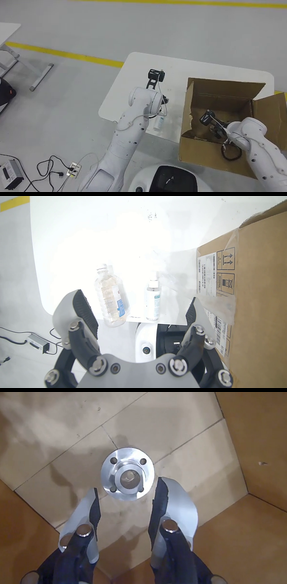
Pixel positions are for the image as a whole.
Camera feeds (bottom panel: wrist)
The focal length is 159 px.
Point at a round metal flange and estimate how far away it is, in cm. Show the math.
Position in the image: (127, 473)
Edge pixels: (101, 473), (154, 473)
Size in the image = 154 - 101 = 53 px
Actual size ≈ 5.9 cm
Distance = focal length * actual size / size in the image = 159 * 5.9 / 53 = 17.7 cm
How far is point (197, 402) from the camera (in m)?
0.159
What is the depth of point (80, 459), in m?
0.160
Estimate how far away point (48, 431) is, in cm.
14.7
